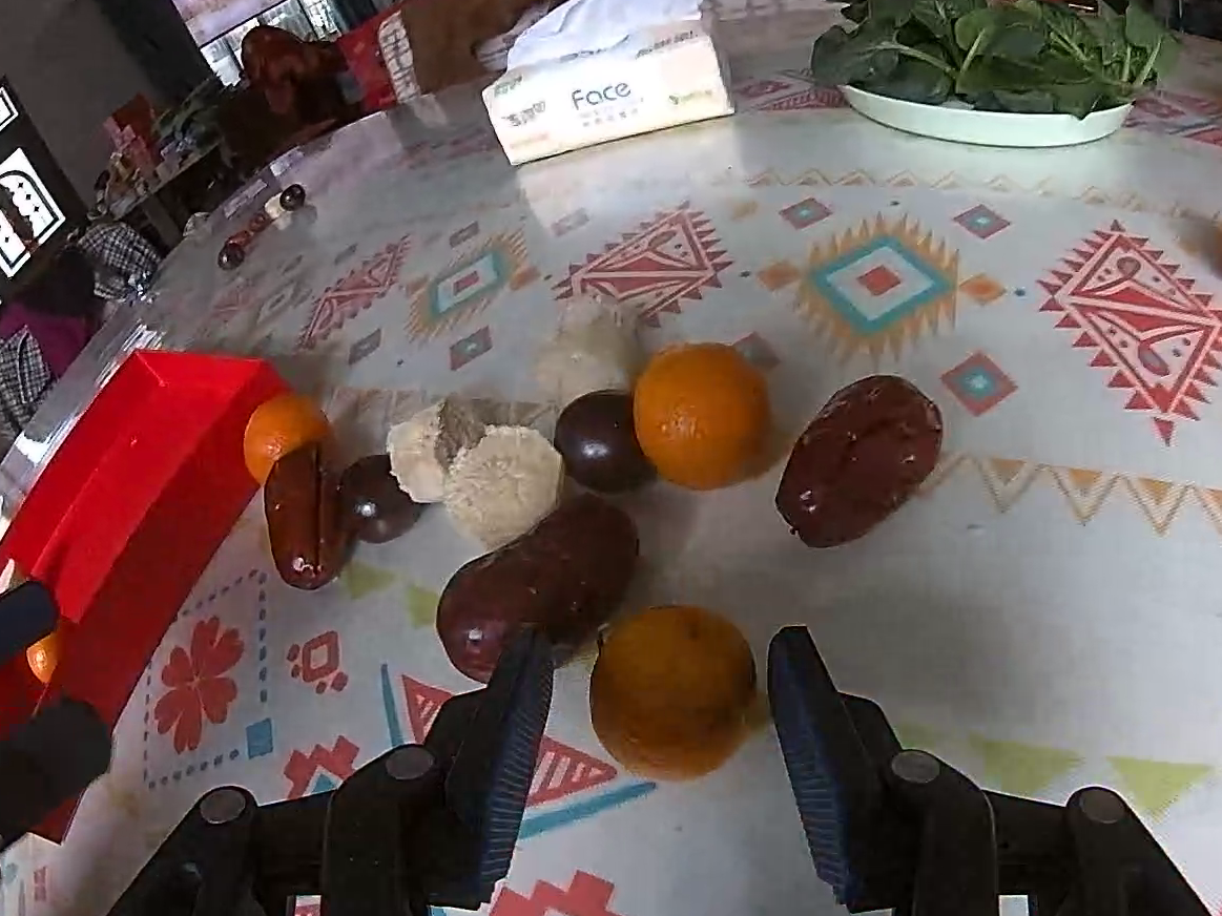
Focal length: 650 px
Operator: If the arm adds an item to the right end of the row formed by the dark fruit @ x=598, y=443 and the wrinkled dark date @ x=861, y=457, which one does it go next to, the wrinkled dark date @ x=861, y=457 or the dark fruit @ x=598, y=443?
Robot: the wrinkled dark date
Operator: From the middle of the image, which direction, right or left, should a sideways sweep go so that it meets the wrinkled dark date @ x=861, y=457 on its way to the border?
Robot: right
